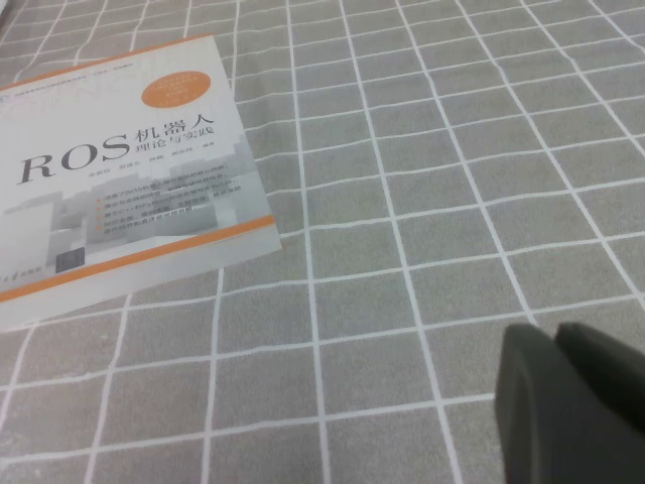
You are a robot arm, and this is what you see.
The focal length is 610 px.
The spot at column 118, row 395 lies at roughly 0.26m from the camera.
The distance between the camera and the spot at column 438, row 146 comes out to 0.35m.
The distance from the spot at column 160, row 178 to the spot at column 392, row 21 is 0.24m.
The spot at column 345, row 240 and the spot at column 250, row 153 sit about 0.08m from each other.
